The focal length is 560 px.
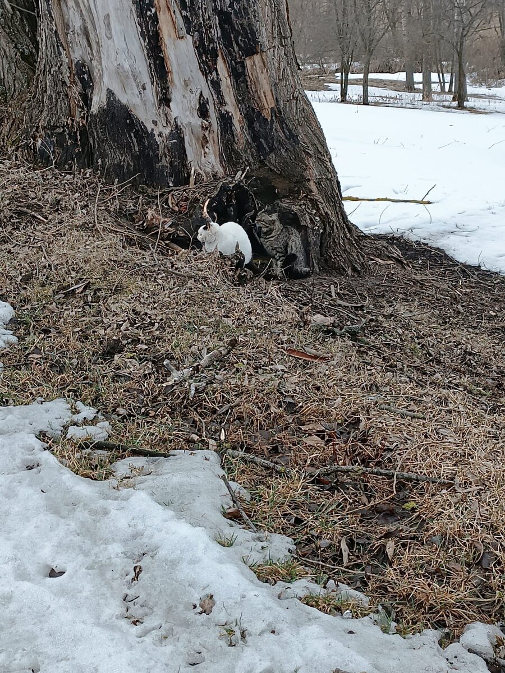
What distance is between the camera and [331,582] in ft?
6.13

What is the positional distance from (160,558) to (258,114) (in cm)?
329

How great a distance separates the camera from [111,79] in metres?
3.98

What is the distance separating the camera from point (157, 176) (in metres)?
4.20

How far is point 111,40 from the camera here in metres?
3.87

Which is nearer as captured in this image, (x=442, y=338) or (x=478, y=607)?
(x=478, y=607)

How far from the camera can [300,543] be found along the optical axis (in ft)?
6.67

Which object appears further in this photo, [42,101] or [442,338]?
[42,101]

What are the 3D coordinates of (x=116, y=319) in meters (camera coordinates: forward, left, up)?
(3.18, 0.77, 0.10)

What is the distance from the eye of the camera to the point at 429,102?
21.8 meters

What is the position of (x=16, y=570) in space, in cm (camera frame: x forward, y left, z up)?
(176, 74, -73)

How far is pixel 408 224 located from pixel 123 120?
10.9 feet

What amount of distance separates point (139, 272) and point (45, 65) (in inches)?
81.1

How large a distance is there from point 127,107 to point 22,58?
1436 mm

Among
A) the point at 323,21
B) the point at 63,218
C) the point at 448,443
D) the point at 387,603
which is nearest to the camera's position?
the point at 387,603

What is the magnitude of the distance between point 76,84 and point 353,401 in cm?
322

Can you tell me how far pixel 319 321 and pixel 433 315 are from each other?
3.47ft

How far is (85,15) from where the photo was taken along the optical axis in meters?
3.92

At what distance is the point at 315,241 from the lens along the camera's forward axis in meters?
4.23

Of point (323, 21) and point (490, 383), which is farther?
point (323, 21)

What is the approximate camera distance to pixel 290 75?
4.15m

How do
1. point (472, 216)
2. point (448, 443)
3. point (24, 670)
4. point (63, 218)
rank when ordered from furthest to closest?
point (472, 216), point (63, 218), point (448, 443), point (24, 670)

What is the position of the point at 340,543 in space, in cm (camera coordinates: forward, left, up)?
(204, -32, -75)
